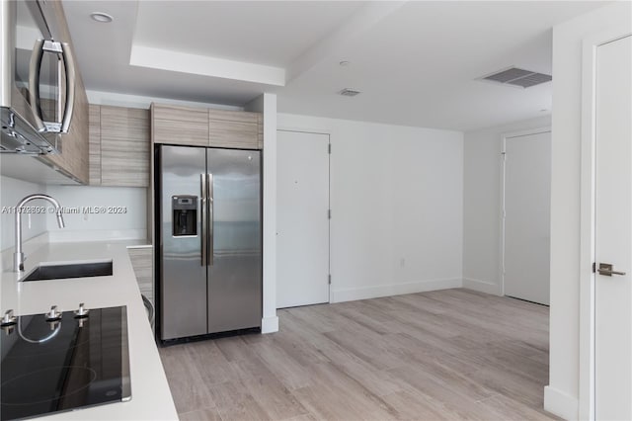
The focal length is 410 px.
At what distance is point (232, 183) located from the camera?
3971mm

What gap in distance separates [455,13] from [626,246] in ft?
5.14

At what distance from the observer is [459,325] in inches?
172

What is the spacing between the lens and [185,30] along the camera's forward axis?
2930mm

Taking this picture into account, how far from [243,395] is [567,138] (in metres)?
2.64

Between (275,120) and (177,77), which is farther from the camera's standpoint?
(275,120)

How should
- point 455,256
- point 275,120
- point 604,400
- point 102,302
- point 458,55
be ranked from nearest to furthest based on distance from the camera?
point 102,302
point 604,400
point 458,55
point 275,120
point 455,256

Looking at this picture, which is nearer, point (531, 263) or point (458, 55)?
point (458, 55)

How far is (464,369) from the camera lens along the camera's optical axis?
10.5ft

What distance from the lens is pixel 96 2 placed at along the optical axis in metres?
2.16

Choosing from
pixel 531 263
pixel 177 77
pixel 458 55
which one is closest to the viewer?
pixel 458 55

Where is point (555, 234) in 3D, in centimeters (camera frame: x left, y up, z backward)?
(-147, -15, -250)

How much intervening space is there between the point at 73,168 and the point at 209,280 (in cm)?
175

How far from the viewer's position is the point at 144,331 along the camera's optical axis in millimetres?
1284

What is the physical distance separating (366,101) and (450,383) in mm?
2871

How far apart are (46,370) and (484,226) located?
6.01 meters

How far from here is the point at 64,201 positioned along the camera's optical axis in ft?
12.9

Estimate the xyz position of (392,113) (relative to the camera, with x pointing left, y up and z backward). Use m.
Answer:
(-0.94, 1.20, -5.01)

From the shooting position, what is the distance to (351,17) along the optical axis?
2674mm

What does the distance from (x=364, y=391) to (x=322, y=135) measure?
132 inches

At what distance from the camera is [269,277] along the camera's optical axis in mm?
4184

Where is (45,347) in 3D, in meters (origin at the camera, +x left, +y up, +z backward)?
(0.75, -0.38, -1.13)

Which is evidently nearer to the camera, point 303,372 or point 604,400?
point 604,400
